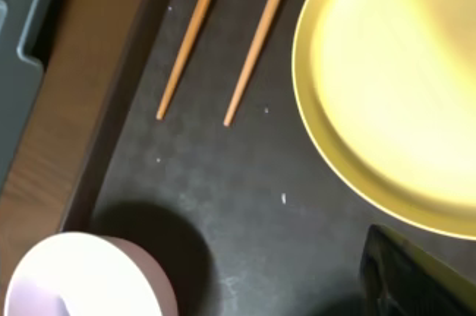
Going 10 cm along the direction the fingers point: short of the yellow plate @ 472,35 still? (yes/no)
yes

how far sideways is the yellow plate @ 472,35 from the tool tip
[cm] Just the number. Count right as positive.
+16.4

